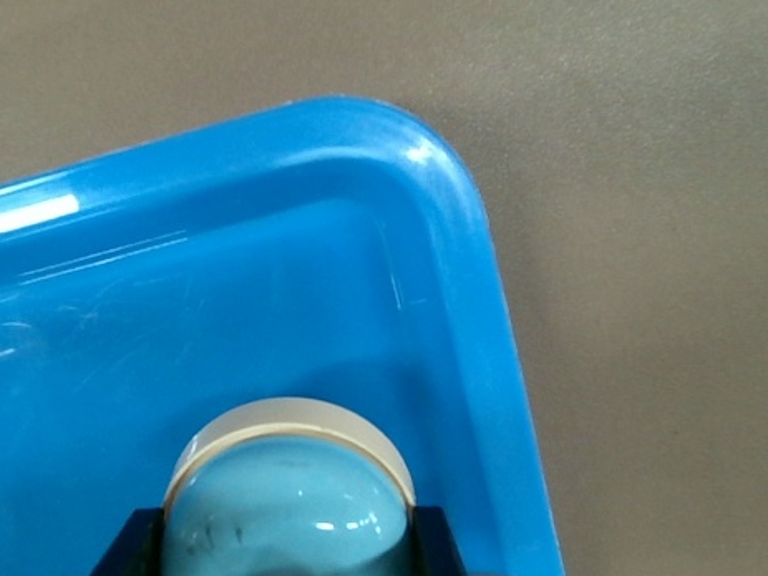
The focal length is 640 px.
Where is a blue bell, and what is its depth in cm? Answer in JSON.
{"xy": [286, 541], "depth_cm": 12.8}
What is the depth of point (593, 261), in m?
0.184
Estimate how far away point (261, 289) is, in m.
0.187
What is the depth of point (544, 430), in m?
0.193
